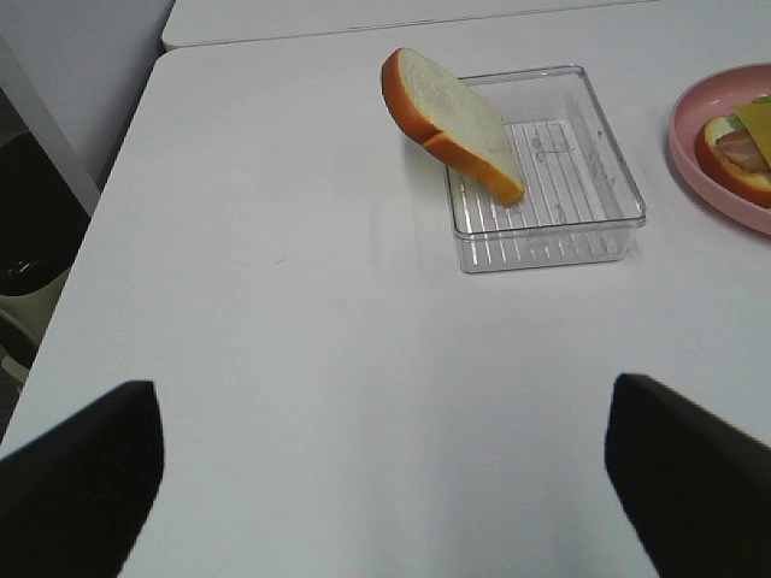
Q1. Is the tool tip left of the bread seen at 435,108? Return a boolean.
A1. true

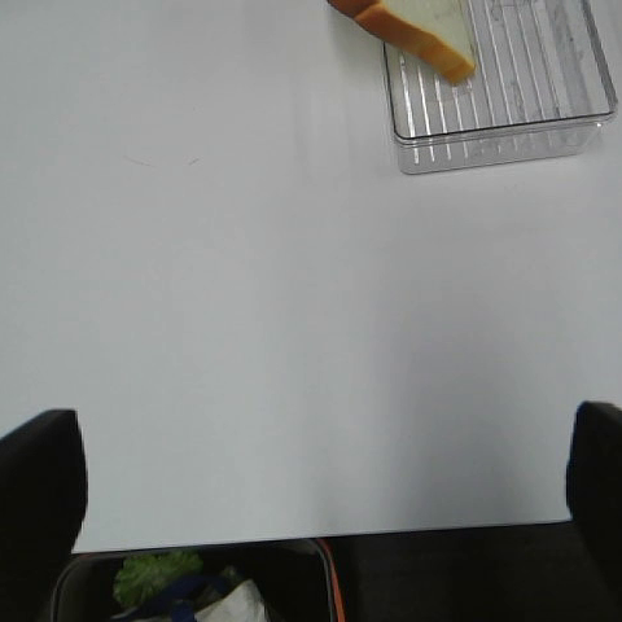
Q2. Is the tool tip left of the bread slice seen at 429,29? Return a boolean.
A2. true

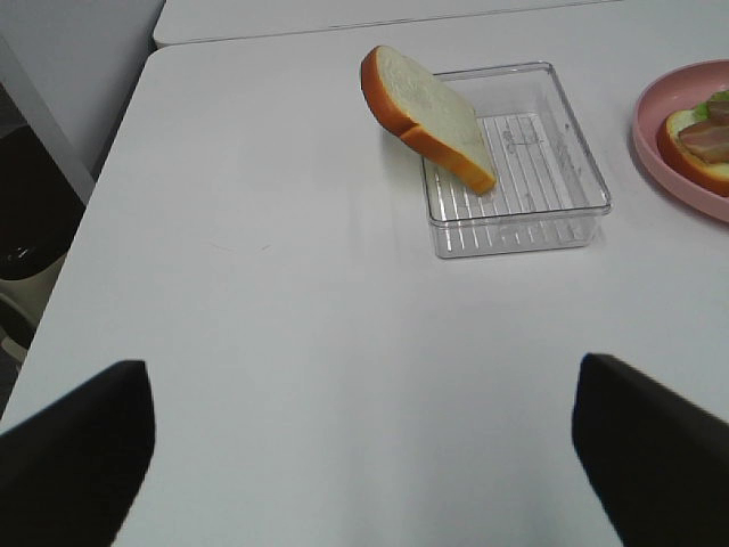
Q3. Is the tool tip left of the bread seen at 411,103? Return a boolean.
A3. true

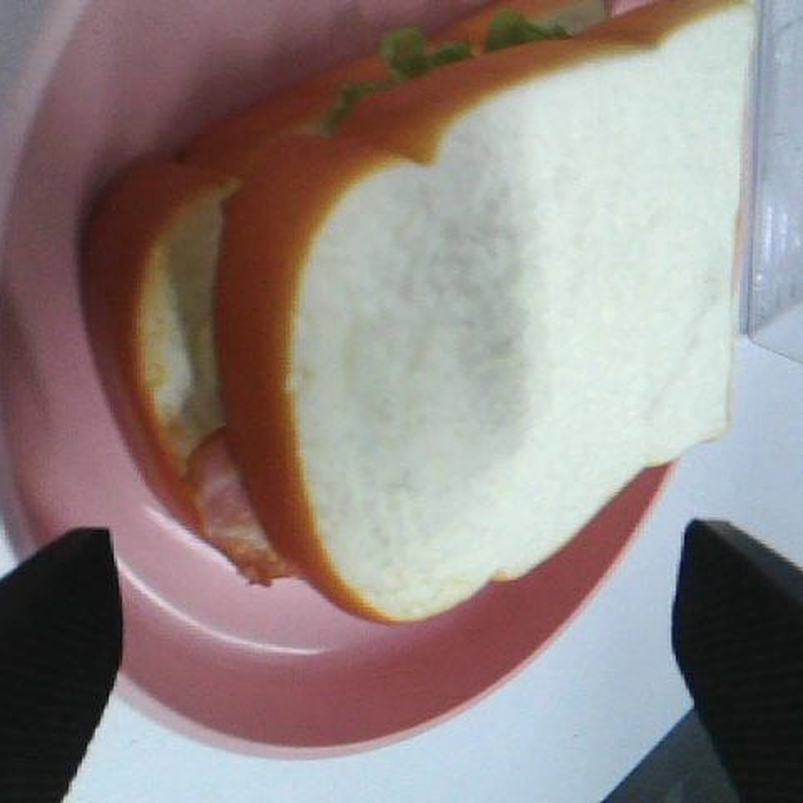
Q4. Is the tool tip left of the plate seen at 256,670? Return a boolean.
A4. false

